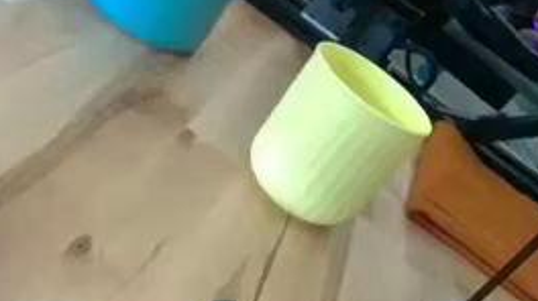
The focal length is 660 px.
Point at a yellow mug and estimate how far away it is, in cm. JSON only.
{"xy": [345, 127], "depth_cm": 38.6}
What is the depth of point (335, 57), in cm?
42.6
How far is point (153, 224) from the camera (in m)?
0.347
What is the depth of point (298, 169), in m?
0.412
